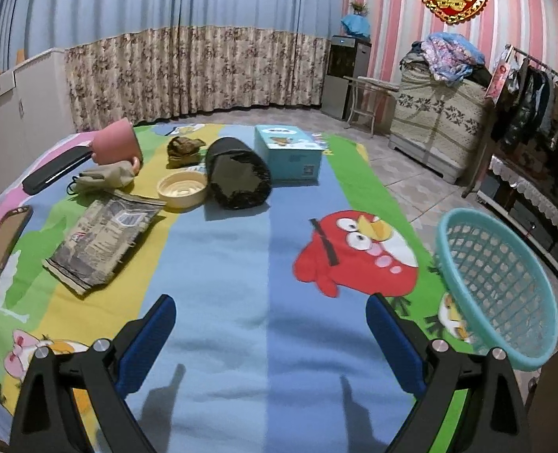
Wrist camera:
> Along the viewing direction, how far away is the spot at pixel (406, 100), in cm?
About 166.5 centimetres from the camera.
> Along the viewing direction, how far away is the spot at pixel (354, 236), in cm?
About 24.0 centimetres from the camera.
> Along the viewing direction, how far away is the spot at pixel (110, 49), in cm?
About 126.9 centimetres from the camera.
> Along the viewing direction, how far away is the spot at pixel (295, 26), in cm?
About 201.5 centimetres from the camera.
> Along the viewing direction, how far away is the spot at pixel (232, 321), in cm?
About 15.5 centimetres from the camera.
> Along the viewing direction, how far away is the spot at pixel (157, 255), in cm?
About 19.3 centimetres from the camera.
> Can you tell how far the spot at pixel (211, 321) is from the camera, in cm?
15.3 centimetres.
